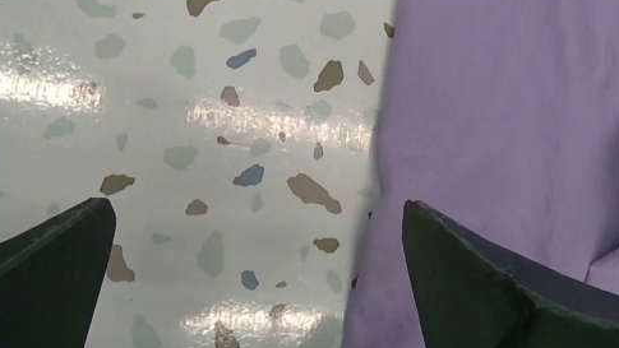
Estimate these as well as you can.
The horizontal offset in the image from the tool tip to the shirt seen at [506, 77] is 13.3 cm right.
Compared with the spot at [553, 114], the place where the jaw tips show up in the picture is lower.
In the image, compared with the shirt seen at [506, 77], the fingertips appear lower.
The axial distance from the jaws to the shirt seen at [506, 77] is 12.5 cm.
